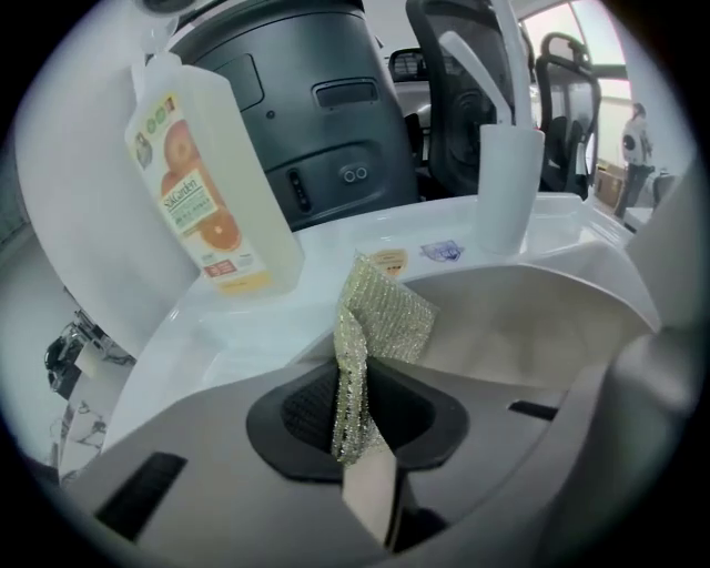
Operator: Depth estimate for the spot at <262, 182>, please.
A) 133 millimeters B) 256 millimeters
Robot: A
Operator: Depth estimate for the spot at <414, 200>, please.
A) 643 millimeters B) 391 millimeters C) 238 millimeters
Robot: B
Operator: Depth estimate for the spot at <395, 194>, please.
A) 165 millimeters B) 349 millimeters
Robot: B
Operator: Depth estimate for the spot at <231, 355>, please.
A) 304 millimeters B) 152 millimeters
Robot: B
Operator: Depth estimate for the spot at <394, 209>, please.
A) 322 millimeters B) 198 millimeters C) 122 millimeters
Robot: B
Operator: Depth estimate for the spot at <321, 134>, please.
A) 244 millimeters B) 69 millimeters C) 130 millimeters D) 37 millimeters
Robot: A
